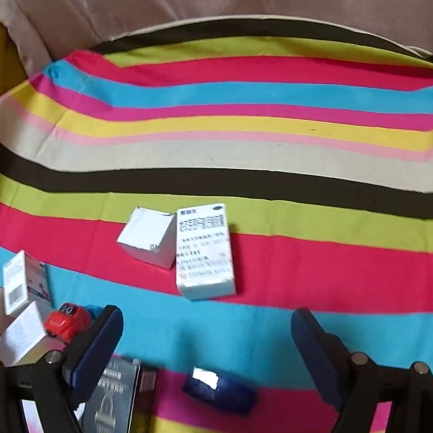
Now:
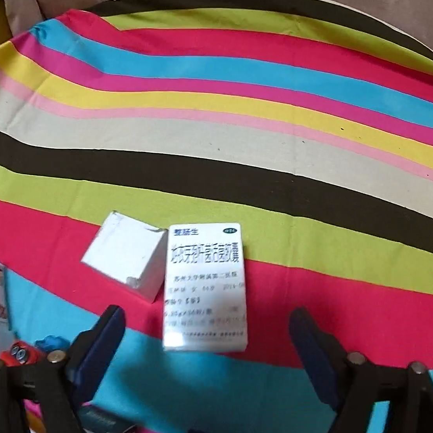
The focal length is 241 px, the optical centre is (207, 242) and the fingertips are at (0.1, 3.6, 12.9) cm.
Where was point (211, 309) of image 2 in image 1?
[207, 256]
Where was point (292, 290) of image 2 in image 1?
[272, 252]
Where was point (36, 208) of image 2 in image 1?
[71, 217]
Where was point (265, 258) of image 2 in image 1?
[250, 231]
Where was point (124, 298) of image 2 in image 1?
[147, 270]
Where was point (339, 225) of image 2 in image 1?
[309, 202]
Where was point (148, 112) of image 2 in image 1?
[154, 136]
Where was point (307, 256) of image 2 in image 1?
[283, 227]
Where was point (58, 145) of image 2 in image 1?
[83, 168]
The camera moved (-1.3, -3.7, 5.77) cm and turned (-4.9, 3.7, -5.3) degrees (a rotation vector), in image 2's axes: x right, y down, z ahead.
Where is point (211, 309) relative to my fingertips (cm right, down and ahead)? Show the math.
Same point in image 1: (207, 256)
Lens distortion: small
Without the rotation = (207, 256) rotated by (4.9, -3.7, 5.3) degrees = (191, 235)
Disparity in y = 235 - 309 = -74 px
Pixels from centre = 235 - 242 = -7 px
Depth = (focal length * move down - pixels from centre * move ahead) / disparity = (241 * (-3.7) - (-7) * 5.77) / (-74) = (-891.7 - (-40.39)) / (-74) = -851.31 / (-74) = 11.5 cm
Right of the camera = (x - centre x) * depth / focal length = (211 - 207) * 11.5 / 241 = 0.2 cm
Down from the camera = (y - centre y) * depth / focal length = (309 - 242) * 11.5 / 241 = 3.2 cm
From the fingertips = (right, down, depth) - fingertips = (0.2, 3.2, 11.5) - (0.1, 3.6, 12.9) = (0.1, -0.4, -1.4) cm
Between the fingers? yes
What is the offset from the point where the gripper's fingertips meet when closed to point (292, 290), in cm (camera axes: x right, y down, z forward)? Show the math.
Same point in image 1: (272, 252)
Lens distortion: small
Without the rotation = (272, 252) rotated by (4.9, -3.7, 5.3) degrees = (255, 237)
Disparity in y = 237 - 290 = -53 px
Pixels from centre = 237 - 242 = -5 px
Depth = (focal length * move down - pixels from centre * move ahead) / disparity = (241 * (-3.7) - (-5) * 5.77) / (-53) = (-891.7 - (-28.85)) / (-53) = -862.85 / (-53) = 16.3 cm
Right of the camera ≈ 6.1 cm
Down from the camera ≈ 3.5 cm
From the fingertips = (right, down, depth) - fingertips = (6.1, 3.5, 16.3) - (0.1, 3.6, 12.9) = (6.0, -0.1, 3.4) cm
Between the fingers? no
